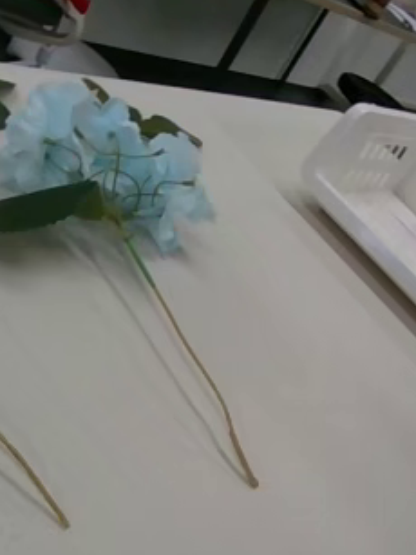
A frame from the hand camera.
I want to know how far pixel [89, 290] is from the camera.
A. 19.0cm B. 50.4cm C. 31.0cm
B.
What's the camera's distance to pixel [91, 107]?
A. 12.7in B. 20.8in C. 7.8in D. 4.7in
B.
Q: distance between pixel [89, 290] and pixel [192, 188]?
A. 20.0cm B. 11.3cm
B.
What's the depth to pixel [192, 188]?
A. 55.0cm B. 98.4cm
A.
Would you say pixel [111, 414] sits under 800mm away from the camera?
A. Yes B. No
A.
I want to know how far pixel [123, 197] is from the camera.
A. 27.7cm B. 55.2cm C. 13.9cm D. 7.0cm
B.
